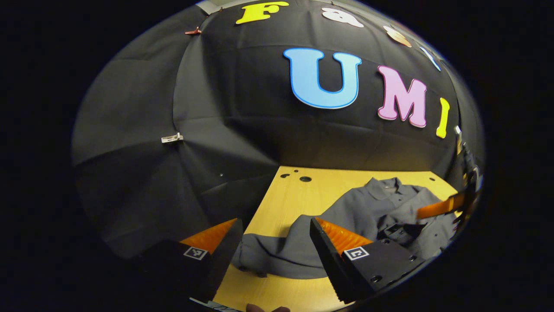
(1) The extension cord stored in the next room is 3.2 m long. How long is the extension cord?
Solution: 3.2 m
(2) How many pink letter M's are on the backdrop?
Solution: Just one.
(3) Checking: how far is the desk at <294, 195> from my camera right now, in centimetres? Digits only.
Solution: 48.1
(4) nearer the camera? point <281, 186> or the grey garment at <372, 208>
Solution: grey garment at <372, 208>
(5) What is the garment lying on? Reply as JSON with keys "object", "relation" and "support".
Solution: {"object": "garment", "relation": "on", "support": "wooden table"}
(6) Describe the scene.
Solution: A fisheye view shows a gripper with black and orange fingers in front of a light wooden tabletop. A grey collared garment is spread out on the surface. Behind it hangs a dark cloth decorated with large colorful letters.
